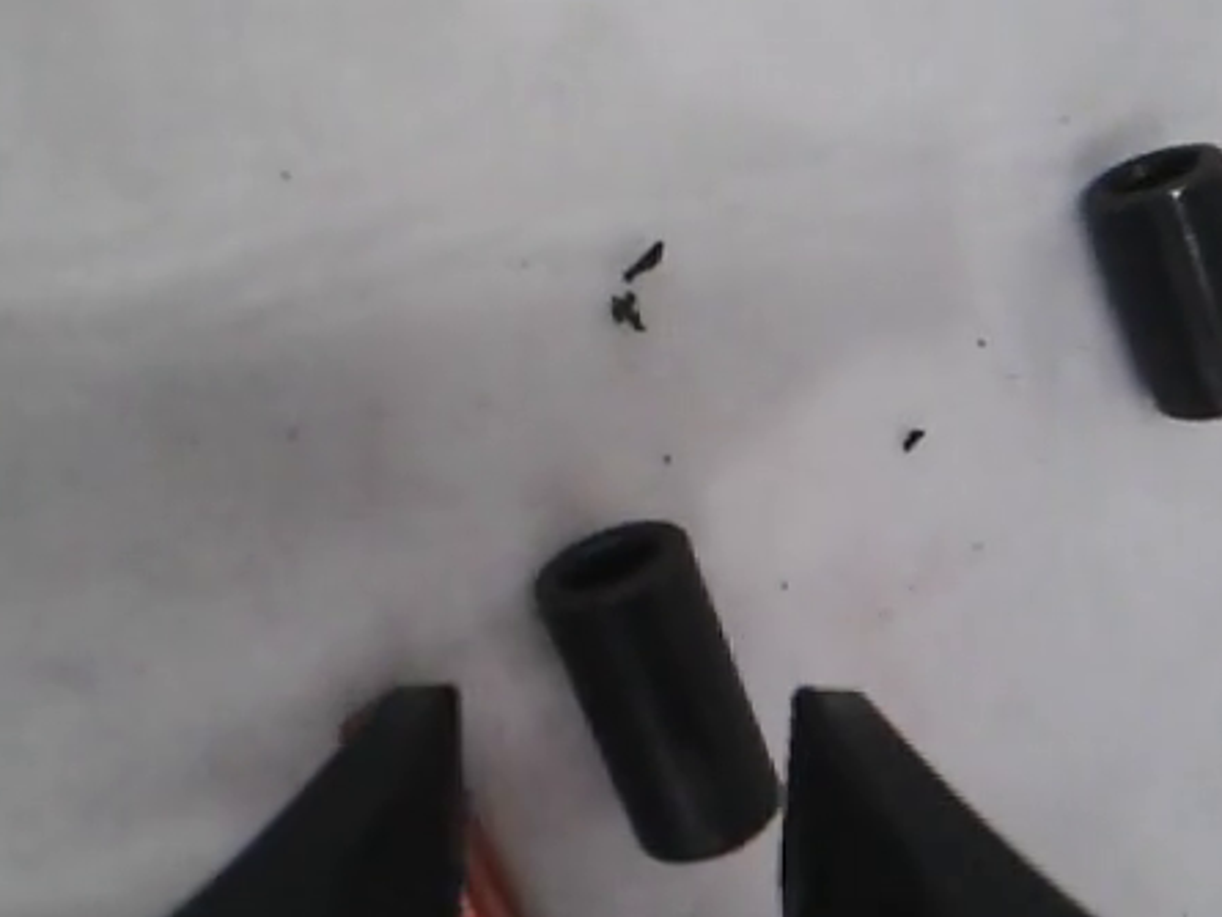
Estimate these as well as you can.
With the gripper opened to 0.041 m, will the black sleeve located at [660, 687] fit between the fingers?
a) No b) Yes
b)
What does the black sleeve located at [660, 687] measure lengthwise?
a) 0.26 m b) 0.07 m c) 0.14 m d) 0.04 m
d)
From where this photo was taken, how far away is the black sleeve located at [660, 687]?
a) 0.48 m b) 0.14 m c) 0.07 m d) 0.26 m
b)
